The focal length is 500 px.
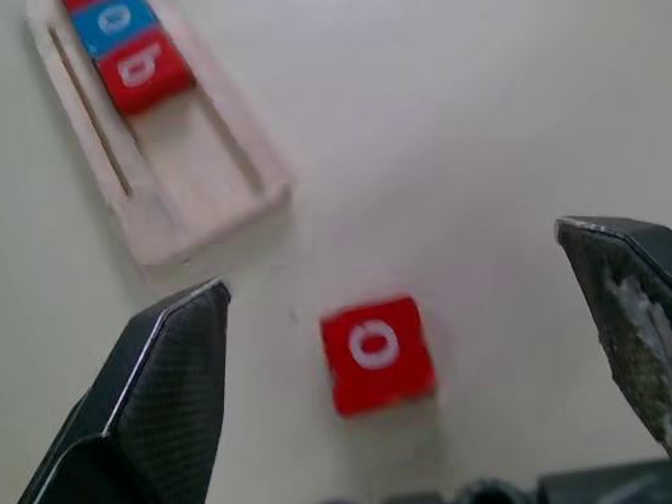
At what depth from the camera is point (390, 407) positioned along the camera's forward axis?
0.146 meters

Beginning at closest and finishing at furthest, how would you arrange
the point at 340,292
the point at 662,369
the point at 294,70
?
the point at 662,369 → the point at 340,292 → the point at 294,70

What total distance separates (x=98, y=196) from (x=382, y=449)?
0.132 m

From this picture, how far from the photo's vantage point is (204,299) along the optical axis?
9.3cm

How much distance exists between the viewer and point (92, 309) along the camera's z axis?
6.55 inches

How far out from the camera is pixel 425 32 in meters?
0.217

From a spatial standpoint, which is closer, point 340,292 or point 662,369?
point 662,369

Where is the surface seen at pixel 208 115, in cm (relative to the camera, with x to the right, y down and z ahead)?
(-5.0, -5.3, 19.5)

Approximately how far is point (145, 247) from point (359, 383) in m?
0.085

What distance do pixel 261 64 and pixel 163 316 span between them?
159 mm

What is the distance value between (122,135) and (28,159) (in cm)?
3.8

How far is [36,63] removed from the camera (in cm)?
21.0

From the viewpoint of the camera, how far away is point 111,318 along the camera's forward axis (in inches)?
6.50

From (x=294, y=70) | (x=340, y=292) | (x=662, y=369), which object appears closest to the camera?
(x=662, y=369)

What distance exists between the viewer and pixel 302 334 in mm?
160

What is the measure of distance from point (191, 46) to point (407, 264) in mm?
127

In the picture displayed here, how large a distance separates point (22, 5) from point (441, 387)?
24.0cm

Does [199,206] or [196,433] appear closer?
[196,433]

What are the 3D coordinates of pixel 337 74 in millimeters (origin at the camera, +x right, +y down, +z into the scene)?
(1, -74, 207)

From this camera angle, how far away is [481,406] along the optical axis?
145mm

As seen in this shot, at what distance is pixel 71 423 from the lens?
0.063 metres

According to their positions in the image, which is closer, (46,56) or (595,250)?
(595,250)

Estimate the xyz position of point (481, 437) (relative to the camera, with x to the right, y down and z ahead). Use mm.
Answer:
(42, 53, 142)
